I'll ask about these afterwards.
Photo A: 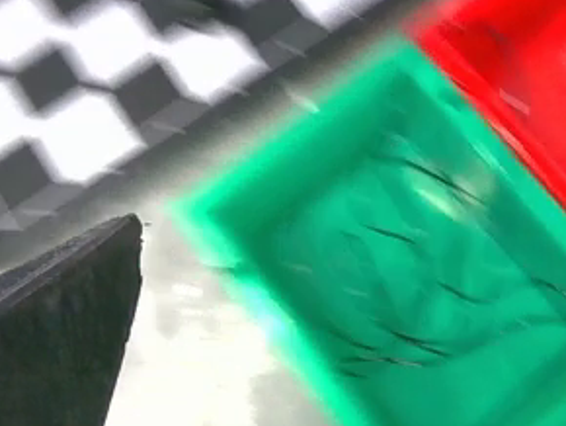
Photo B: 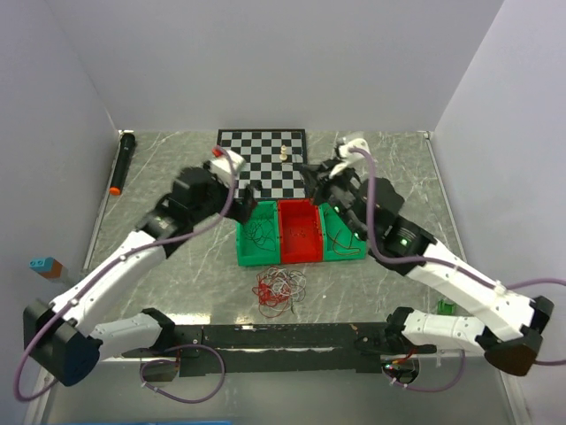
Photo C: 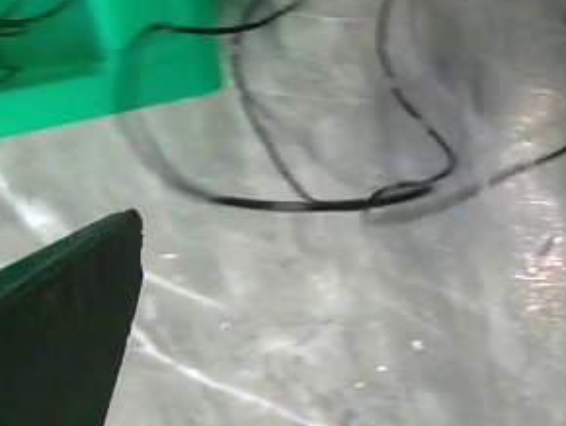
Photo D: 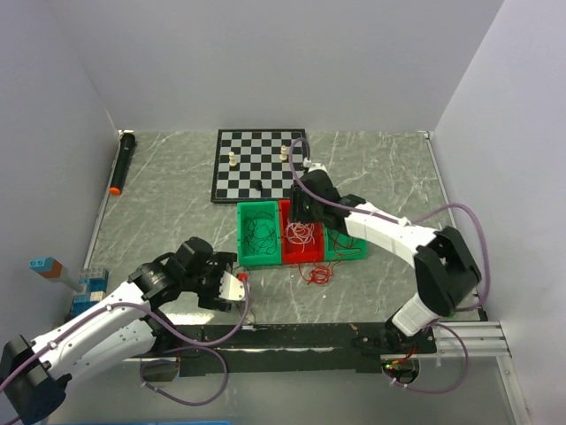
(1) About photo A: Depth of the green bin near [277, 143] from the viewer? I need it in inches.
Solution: 12.2 inches
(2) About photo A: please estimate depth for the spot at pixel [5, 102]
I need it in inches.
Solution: 15.3 inches
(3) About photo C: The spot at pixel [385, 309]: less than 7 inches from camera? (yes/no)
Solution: no
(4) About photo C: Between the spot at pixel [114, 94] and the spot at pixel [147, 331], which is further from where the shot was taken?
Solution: the spot at pixel [147, 331]
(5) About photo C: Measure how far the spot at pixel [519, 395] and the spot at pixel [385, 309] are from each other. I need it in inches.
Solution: 1.8 inches
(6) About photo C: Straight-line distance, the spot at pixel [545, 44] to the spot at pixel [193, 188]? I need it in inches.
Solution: 4.8 inches
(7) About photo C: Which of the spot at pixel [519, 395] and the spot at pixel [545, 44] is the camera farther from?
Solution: the spot at pixel [519, 395]
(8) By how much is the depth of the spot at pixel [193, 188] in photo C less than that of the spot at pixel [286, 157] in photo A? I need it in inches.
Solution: 2.4 inches
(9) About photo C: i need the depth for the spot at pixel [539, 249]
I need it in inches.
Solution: 8.0 inches
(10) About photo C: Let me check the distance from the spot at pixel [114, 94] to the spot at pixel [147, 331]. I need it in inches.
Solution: 4.5 inches
